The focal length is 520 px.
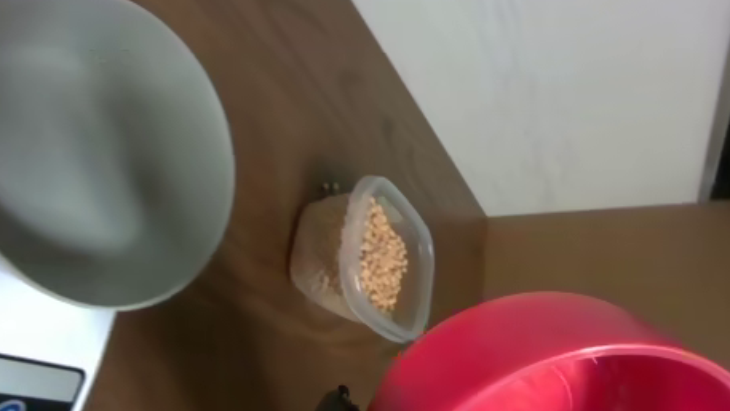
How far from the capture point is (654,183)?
79.1 cm

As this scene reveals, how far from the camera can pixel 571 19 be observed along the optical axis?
533 millimetres

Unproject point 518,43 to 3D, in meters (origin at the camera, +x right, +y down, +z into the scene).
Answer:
(0.168, -0.175, 0.573)

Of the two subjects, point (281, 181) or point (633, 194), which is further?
point (633, 194)

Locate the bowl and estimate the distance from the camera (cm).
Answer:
(72, 141), 23.2 cm

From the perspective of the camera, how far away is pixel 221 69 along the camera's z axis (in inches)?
14.72

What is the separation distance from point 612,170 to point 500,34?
33.6 centimetres

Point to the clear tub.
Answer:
(363, 258)

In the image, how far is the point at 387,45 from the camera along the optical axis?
60.6 centimetres

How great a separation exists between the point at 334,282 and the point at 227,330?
8.7cm

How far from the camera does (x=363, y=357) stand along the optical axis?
1.775ft

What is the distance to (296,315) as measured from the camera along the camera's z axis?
438 millimetres

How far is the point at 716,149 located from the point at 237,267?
66.5cm

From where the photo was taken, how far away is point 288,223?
17.15 inches

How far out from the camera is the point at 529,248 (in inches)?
36.97

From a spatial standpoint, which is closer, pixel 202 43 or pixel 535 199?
pixel 202 43

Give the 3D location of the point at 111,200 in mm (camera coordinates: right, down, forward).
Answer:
(-119, -2, 246)

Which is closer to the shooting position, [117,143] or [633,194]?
[117,143]

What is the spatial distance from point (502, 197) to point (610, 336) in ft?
2.849
